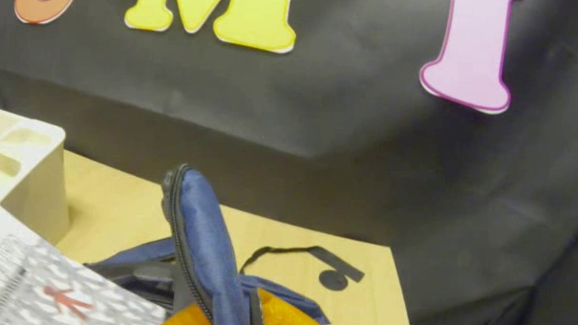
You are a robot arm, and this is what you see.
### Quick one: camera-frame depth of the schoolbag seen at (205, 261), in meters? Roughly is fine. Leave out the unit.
0.12

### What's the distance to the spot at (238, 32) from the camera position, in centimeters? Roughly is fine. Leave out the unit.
49

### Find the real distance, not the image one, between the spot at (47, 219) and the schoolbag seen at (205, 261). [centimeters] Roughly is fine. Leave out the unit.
38

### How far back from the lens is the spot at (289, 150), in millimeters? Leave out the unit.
531

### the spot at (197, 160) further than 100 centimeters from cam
no

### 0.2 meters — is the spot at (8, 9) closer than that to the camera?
no

